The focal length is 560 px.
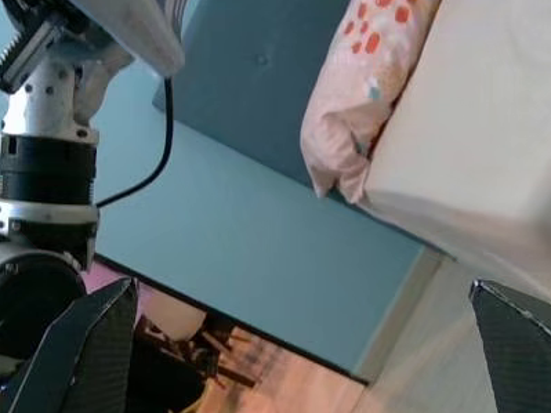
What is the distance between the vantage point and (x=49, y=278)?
12.07 inches

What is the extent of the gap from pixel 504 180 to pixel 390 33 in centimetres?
50.7

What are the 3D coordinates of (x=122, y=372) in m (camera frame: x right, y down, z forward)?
(-0.027, 0.029, 0.097)

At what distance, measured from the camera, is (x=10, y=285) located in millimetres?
297

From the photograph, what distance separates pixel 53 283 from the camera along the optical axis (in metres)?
0.308

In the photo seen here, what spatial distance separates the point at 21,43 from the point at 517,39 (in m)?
0.579

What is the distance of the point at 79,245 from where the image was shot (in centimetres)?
34.0

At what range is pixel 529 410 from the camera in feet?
0.291

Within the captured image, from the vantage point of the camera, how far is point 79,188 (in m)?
0.339

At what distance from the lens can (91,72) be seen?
1.090 ft

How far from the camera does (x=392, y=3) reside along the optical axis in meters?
0.990

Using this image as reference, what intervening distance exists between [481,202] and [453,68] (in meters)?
0.305

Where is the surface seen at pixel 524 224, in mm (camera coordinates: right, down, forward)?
(228, 16, 517)

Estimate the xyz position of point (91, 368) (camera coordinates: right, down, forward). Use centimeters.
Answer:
(-2.7, 2.4, 8.1)

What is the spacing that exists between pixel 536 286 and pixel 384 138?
15.23 inches

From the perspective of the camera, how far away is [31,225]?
0.321 meters
